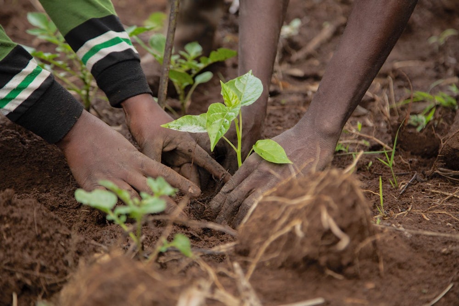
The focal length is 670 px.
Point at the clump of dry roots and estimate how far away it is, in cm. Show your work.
Pixel: (309, 224)
Edges: (240, 239), (369, 210)
Size in pixels = sqrt((369 - 240)^2 + (239 - 210)^2) = 132 px
True size: about 13.0 cm
Distance from the camera = focal length * true size / size in pixels = 670 * 13.0 / 132 = 66.0 cm
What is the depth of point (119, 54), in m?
0.914
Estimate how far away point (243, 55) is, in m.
0.961
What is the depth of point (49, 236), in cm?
72.7
